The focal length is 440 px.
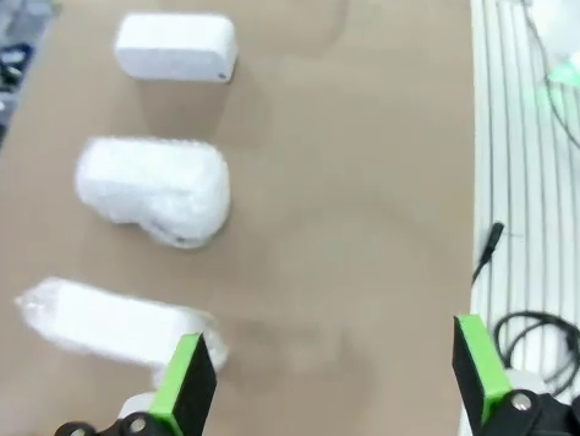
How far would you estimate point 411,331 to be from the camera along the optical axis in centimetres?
43.4

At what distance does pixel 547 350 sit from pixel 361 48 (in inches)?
19.54

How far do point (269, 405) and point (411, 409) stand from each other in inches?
5.64

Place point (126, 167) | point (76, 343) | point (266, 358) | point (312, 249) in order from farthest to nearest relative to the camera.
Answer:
point (312, 249), point (266, 358), point (126, 167), point (76, 343)

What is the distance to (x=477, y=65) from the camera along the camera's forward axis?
0.68 meters

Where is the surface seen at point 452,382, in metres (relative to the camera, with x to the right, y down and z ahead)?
(0.165, 0.172, 0.417)

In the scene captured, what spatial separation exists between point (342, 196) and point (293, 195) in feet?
0.17

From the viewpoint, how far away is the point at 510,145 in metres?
0.64

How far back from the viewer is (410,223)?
1.526 feet

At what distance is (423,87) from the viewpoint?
51.2cm

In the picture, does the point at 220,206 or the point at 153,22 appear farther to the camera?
the point at 153,22

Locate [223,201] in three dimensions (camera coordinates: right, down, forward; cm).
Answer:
(-6.2, -1.5, 41.2)

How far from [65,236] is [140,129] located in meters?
0.15

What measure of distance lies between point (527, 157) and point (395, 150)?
11.54 inches

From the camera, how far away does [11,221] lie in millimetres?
469

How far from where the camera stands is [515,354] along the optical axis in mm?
547

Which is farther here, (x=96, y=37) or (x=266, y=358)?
(x=96, y=37)

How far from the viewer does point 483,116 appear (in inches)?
25.46

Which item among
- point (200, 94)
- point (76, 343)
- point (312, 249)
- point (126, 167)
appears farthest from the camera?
point (200, 94)

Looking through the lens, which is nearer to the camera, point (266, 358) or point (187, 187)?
point (187, 187)

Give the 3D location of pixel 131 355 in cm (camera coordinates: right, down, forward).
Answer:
(-13.7, 11.7, 35.3)

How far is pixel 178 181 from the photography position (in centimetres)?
39.2

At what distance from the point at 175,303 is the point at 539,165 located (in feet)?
1.87
